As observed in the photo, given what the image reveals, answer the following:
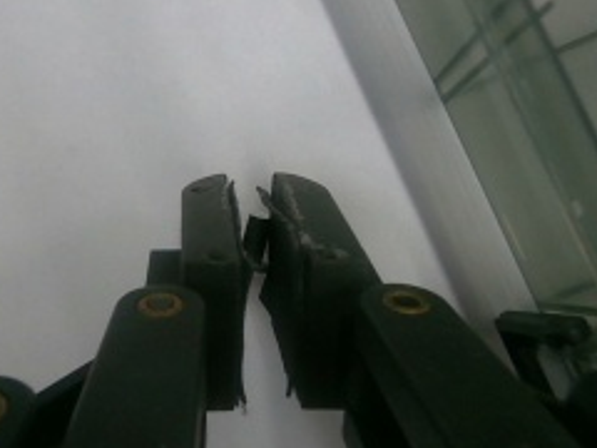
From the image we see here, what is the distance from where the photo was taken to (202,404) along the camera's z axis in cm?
6.0

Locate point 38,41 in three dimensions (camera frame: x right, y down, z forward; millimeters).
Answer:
(-59, -41, 115)

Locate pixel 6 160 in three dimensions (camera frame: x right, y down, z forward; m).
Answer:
(-0.066, -0.014, 0.113)

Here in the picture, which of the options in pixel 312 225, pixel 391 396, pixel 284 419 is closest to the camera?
pixel 391 396

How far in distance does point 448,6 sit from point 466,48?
18 millimetres

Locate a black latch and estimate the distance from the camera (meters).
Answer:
[543,332], 0.095 meters

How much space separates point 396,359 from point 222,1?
0.288 feet

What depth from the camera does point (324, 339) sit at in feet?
0.27

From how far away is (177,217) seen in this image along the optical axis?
11.5cm

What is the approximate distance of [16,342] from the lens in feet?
0.36

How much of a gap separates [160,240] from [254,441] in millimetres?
47

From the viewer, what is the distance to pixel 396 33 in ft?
0.39

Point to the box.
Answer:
(580,123)

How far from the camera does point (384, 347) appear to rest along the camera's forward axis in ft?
0.22

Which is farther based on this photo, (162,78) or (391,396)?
(162,78)

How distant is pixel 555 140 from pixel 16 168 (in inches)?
4.05

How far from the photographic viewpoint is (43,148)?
11.4 cm

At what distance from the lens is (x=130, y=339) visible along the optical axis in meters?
0.06

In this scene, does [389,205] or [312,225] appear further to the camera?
[389,205]
